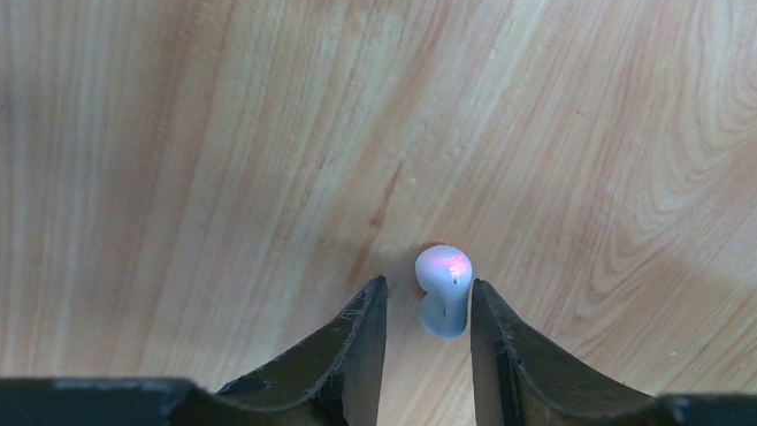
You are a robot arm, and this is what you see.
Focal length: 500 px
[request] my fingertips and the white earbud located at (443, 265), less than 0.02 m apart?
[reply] yep
